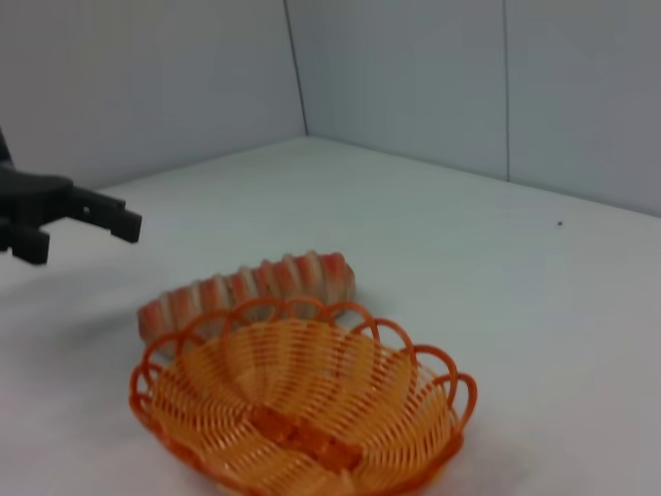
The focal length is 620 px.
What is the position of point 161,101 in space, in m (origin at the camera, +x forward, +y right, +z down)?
(0.855, -0.239, -0.201)

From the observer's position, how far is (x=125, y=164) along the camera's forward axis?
855 mm

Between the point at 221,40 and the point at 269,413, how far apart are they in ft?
2.233

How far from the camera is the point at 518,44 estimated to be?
0.564m

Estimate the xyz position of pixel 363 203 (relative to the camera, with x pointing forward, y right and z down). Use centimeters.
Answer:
(64.7, 2.7, -4.8)

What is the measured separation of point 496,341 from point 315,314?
0.382ft

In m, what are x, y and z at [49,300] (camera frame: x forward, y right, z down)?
(0.525, -0.240, 0.042)

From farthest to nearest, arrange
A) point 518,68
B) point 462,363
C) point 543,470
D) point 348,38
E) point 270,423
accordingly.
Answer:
point 348,38, point 518,68, point 462,363, point 270,423, point 543,470

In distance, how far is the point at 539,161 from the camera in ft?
1.942

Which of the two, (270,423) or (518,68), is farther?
(518,68)

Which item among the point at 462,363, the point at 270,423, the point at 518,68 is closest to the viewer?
the point at 270,423

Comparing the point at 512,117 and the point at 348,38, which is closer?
the point at 512,117

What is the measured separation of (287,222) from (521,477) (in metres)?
0.394

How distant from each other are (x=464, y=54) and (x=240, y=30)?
15.09 inches

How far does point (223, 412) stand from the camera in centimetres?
32.1

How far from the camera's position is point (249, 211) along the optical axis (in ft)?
2.216

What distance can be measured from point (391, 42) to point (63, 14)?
1.313ft

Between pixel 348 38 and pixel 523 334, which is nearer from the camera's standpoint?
pixel 523 334

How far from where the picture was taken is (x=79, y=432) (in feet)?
1.138

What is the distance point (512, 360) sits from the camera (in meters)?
0.354

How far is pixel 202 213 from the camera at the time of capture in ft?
2.266

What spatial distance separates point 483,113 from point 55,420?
473 millimetres

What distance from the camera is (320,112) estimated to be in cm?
91.9
